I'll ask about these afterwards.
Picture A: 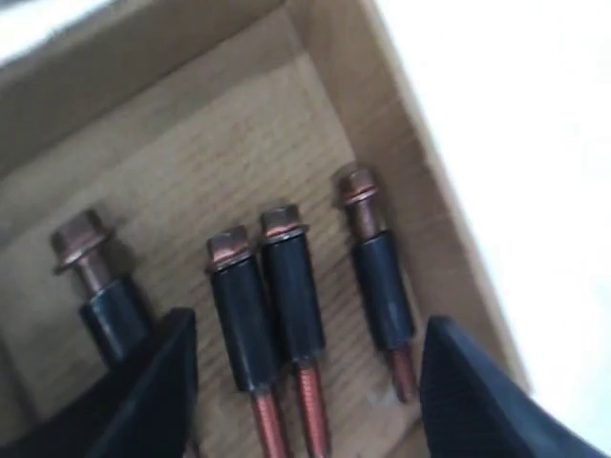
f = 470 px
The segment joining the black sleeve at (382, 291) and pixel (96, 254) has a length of 4.1 inches.
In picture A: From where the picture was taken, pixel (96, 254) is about 6.3 inches away.
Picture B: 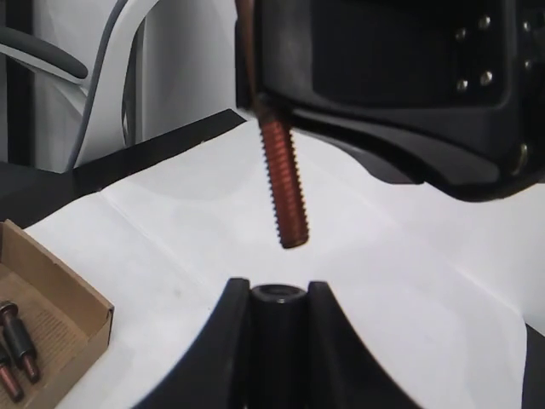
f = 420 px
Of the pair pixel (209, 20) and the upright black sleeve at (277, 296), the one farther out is pixel (209, 20).
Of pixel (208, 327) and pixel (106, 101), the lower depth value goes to pixel (208, 327).
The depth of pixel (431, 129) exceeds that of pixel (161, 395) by 0.8 inches.
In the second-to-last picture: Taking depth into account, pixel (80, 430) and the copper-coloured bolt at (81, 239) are 3.4 inches apart.
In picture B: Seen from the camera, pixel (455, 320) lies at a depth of 17.9 inches.
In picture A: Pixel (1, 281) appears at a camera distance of 6.2 inches.
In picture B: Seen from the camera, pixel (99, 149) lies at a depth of 19.5 inches.
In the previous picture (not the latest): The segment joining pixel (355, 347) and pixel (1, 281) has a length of 5.1 inches.
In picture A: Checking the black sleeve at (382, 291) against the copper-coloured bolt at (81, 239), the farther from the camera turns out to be the black sleeve.
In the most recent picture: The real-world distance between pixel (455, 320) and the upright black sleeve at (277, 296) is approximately 16.6 inches.
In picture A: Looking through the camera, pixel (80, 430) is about 3.3 inches away.
